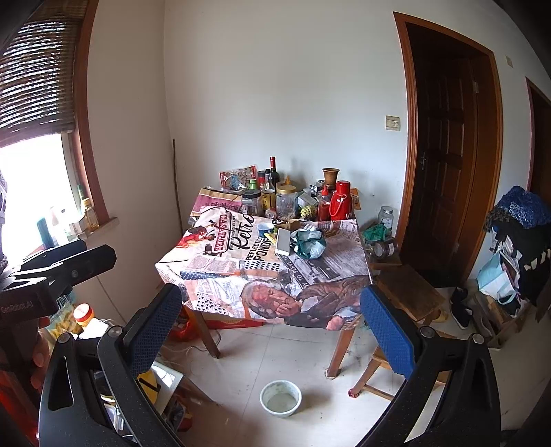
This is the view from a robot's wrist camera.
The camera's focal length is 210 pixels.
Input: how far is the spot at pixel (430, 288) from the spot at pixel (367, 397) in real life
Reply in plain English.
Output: Straight line: 25.5 inches.
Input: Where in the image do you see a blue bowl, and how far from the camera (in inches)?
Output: The camera can't see the blue bowl from here.
